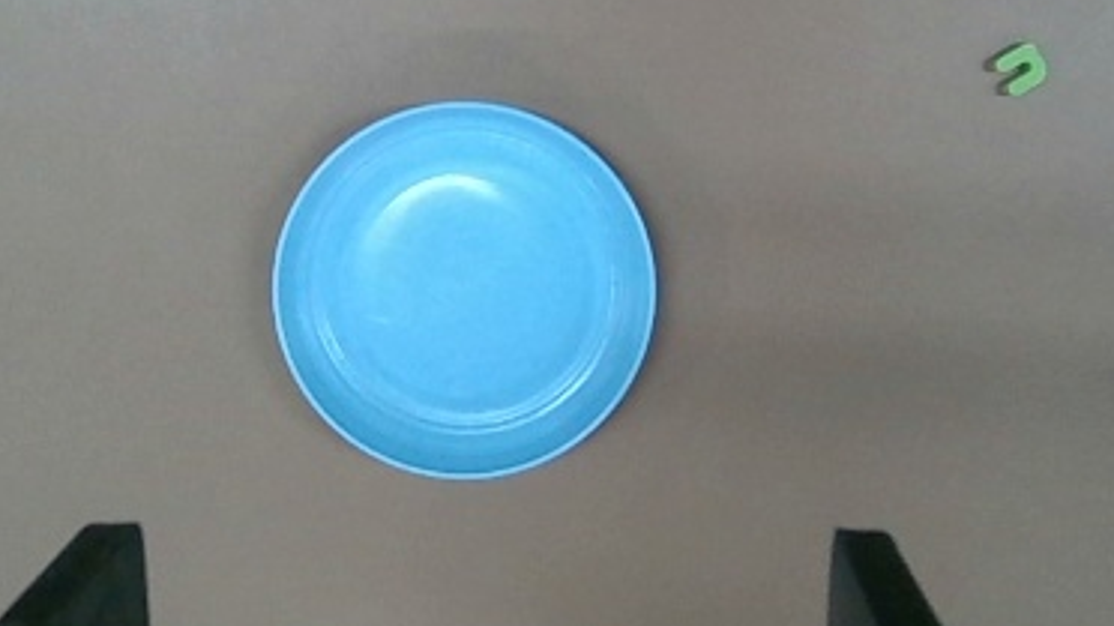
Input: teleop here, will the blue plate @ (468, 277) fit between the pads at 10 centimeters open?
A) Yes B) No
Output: B
